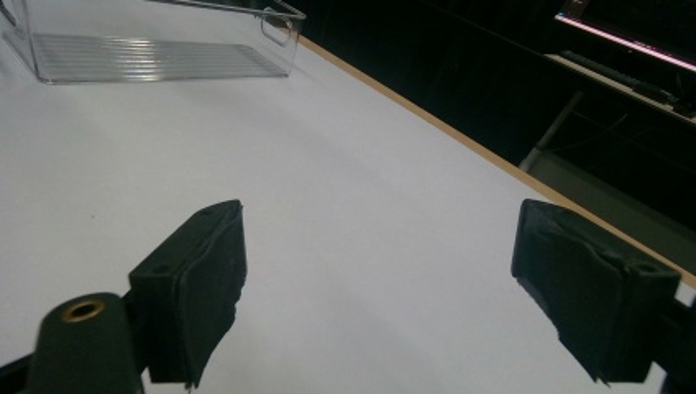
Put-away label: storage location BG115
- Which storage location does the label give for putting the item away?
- The label gives storage location BG115.
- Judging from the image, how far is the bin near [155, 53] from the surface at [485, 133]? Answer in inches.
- 65.9 in
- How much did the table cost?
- I can't tell its price from the photo.
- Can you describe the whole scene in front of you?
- My two dark gripper fingers are open over a white tabletop with a light wood-coloured edge. A see-through container sits toward the far side of the table. Beyond the table it is dark, with part of a screen visible at the upper right.
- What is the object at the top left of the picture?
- A clear plastic bin
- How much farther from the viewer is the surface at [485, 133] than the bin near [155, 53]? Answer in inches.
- 56.0 in
